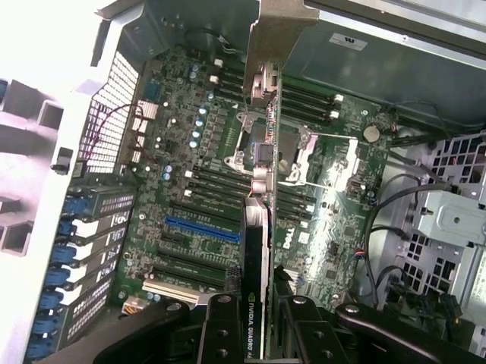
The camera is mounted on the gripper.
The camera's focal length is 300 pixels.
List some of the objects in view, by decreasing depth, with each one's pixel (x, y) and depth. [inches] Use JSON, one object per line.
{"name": "black cable", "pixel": [398, 231], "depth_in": 15.2}
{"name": "black cable", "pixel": [373, 212], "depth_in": 14.4}
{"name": "black RAM slot", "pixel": [161, 252], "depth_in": 14.3}
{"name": "black RAM slot", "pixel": [174, 272], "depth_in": 14.3}
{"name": "green computer motherboard", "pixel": [184, 229], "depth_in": 14.3}
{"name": "black RAM slot", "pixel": [239, 177], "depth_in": 14.3}
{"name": "black RAM slot", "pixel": [214, 196], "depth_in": 14.3}
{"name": "black RAM slot", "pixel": [193, 208], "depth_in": 14.3}
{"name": "black cable", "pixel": [435, 177], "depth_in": 14.3}
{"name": "black RAM slot", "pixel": [288, 111], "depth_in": 14.3}
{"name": "black RAM slot", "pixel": [297, 105], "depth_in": 14.3}
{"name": "black RAM slot", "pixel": [302, 92], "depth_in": 14.2}
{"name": "black RAM slot", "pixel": [203, 185], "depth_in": 14.2}
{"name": "black RAM slot", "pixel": [202, 176], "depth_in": 14.2}
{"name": "black cable", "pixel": [386, 270], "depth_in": 13.9}

